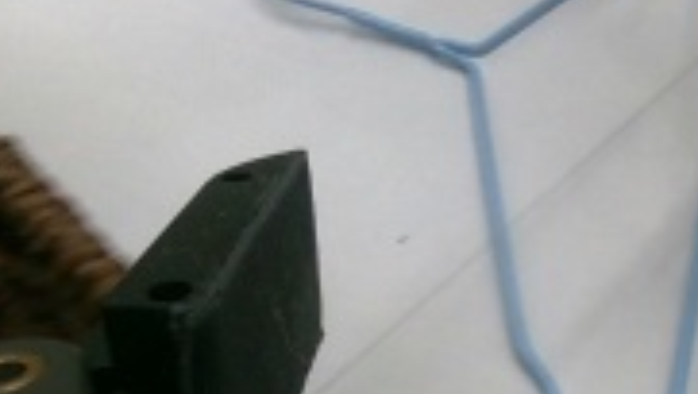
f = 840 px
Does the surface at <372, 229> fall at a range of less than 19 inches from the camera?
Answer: yes
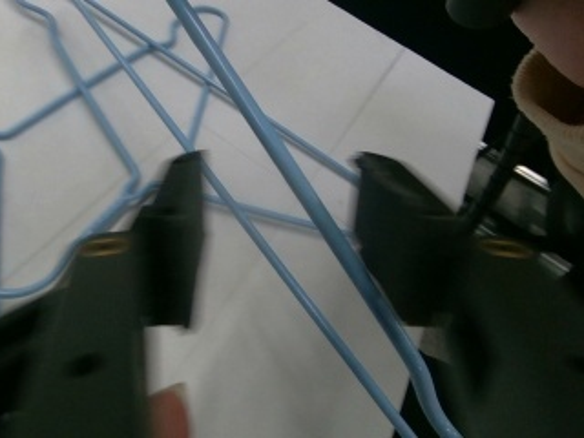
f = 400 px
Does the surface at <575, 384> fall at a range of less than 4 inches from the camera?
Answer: yes
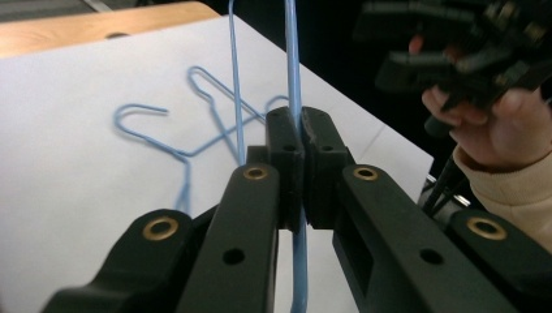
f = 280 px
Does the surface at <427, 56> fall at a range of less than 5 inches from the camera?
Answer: no
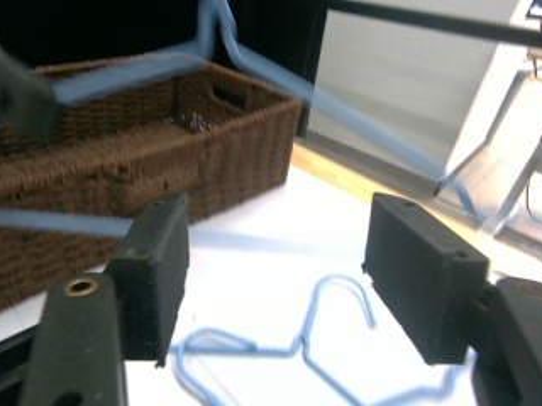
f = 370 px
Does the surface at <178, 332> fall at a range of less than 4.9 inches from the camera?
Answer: no
